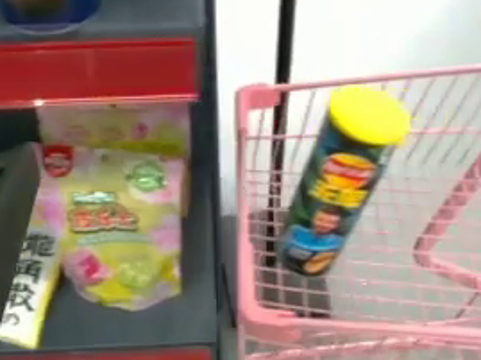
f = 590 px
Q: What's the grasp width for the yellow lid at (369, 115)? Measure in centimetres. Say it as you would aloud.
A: Seven centimetres.
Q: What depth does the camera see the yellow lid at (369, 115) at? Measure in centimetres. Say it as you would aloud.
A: Forty-nine centimetres.
